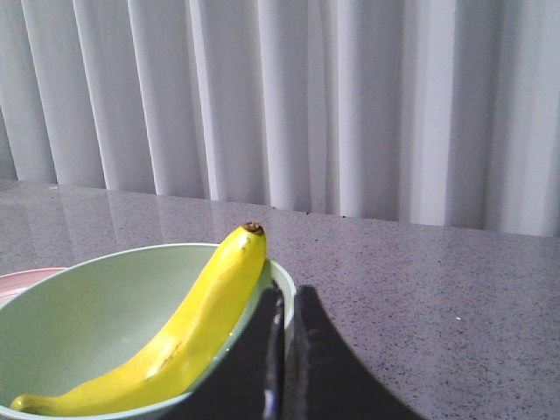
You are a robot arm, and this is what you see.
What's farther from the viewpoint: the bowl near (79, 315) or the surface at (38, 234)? The surface at (38, 234) is further away.
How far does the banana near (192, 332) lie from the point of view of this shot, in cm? The camera is 29.6 cm from the banana near (192, 332).
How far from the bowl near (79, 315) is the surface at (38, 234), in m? Roughly 0.445 m in a straight line.
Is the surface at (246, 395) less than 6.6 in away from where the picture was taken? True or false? True
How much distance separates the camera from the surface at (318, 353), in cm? Approximately 8.1 cm.
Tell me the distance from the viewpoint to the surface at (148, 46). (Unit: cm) Roughly 77.4 cm from the viewpoint.
